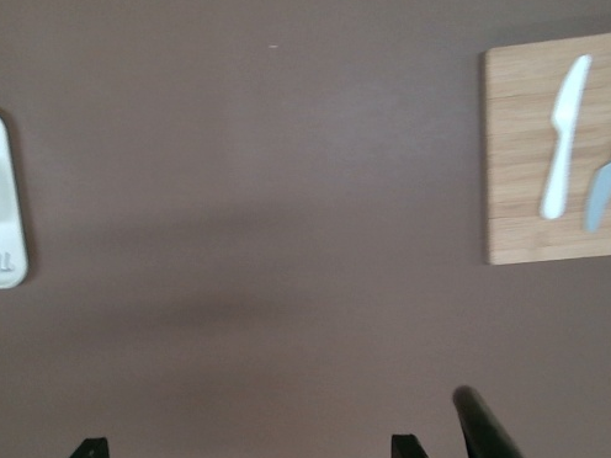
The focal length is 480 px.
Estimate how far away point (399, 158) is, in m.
0.545
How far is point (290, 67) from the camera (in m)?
0.531
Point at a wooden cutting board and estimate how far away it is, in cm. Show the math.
Pixel: (522, 75)
Opposite edges: (577, 38), (583, 256)
Apparent size = sqrt((583 - 577)^2 + (256 - 38)^2) = 218 px
True size: about 23.5 cm
Depth = focal length * true size / apparent size = 480 * 23.5 / 218 = 51.7 cm
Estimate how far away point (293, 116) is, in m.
0.543
